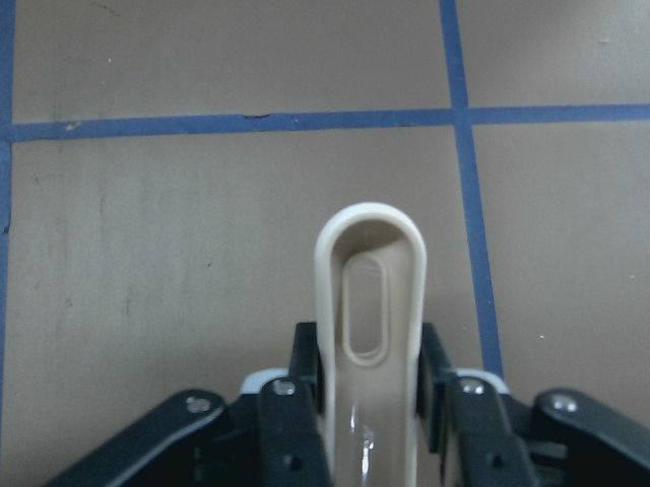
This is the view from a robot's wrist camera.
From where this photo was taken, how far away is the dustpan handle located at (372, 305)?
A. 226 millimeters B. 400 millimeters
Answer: A
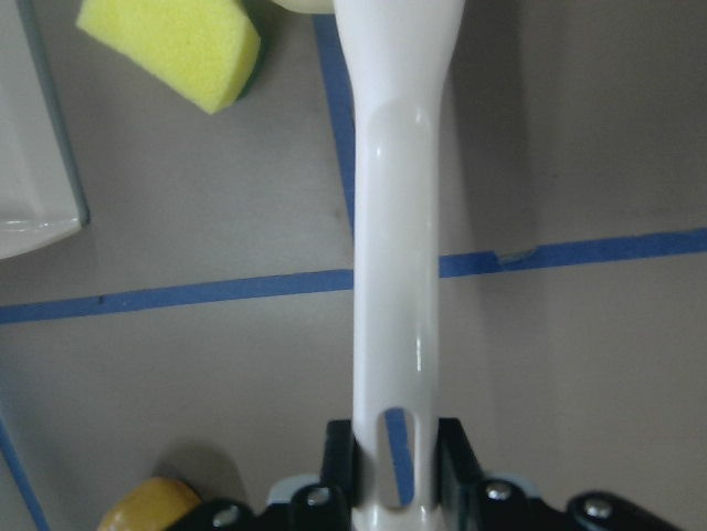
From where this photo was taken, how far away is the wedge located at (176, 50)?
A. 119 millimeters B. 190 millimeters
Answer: B
